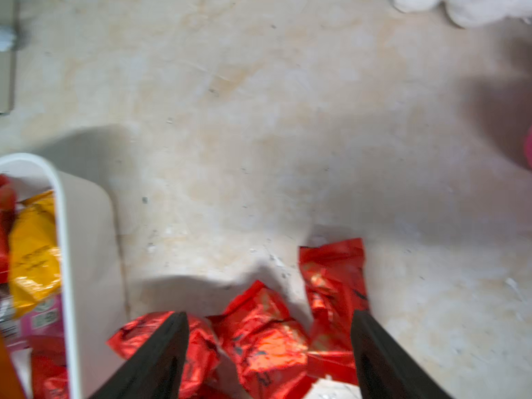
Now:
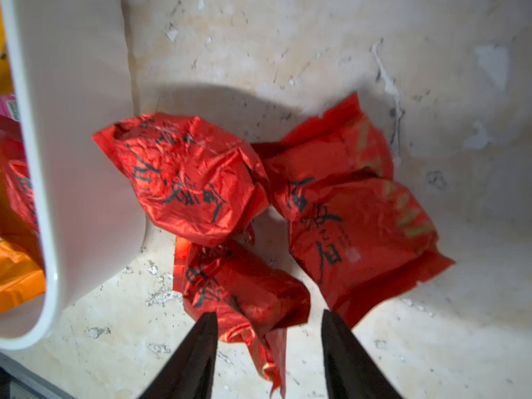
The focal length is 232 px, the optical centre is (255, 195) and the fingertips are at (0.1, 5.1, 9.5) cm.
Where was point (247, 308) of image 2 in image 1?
out of view
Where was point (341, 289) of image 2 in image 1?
out of view
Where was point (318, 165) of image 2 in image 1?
[245, 325]
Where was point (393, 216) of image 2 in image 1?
[293, 345]
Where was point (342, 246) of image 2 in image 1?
[270, 372]
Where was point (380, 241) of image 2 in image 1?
[290, 363]
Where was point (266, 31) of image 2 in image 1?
[208, 241]
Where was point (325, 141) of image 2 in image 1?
[245, 309]
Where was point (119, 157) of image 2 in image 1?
[123, 351]
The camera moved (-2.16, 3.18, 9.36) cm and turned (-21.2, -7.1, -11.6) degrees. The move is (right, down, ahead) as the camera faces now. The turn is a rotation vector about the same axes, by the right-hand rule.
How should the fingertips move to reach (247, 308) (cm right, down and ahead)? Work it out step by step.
In image 1: out of view, so can't triangulate
Depth by eye ≈ 9.7 cm
Right of the camera ≈ -0.3 cm
Down from the camera ≈ 4.4 cm
From the fingertips = (right, down, depth) - fingertips = (-0.3, 4.4, 9.7) - (0.1, 5.1, 9.5) = (-0.4, -0.7, 0.2) cm
Between the fingers? yes
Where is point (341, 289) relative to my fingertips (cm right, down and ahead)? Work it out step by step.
In image 1: out of view, so can't triangulate
Depth by eye ≈ 10.5 cm
Right of the camera ≈ 3.9 cm
Down from the camera ≈ 3.9 cm
From the fingertips = (right, down, depth) - fingertips = (3.9, 3.9, 10.5) - (0.1, 5.1, 9.5) = (3.8, -1.2, 1.0) cm
Between the fingers? maybe
